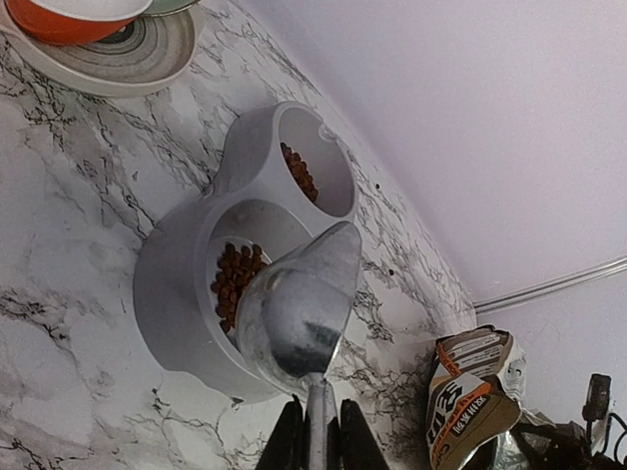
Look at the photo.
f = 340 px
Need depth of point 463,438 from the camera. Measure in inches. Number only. 12.1
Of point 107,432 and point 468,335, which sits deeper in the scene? point 468,335
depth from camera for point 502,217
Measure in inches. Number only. 27.9
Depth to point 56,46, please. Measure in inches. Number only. 6.5
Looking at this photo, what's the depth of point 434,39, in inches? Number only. 17.8
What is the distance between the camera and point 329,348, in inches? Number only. 4.2
